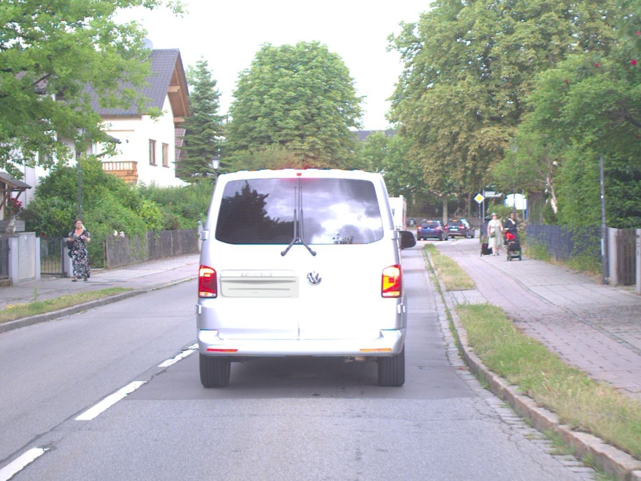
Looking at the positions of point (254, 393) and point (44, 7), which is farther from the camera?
point (44, 7)

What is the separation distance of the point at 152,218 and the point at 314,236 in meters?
38.5

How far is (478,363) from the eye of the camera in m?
16.3

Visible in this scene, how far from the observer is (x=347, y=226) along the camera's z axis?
12733 millimetres

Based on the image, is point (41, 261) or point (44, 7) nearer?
point (44, 7)

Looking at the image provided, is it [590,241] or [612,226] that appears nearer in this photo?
[612,226]

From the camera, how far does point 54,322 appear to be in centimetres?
2365

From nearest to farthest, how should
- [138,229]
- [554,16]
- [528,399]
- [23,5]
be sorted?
[528,399], [23,5], [138,229], [554,16]

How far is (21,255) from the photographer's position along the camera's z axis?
114ft

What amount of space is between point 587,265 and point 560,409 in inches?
1058

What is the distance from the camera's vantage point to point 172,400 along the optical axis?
1291cm

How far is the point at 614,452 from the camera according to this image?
9221 mm

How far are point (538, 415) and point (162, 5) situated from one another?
23.0m

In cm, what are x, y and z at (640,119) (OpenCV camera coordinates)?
(439, -165, 2088)

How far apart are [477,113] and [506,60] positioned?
2.46 meters

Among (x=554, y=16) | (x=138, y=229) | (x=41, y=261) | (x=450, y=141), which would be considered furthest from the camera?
(x=450, y=141)

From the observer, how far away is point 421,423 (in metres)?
11.6

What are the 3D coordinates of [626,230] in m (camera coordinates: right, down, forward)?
(6.09, -0.21, 30.28)

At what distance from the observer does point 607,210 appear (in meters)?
32.6

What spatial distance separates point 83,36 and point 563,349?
15992 millimetres

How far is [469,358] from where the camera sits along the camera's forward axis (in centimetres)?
1698

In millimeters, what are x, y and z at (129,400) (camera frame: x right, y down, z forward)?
(-1636, 1362, 13038)

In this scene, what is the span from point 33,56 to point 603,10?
36638 millimetres
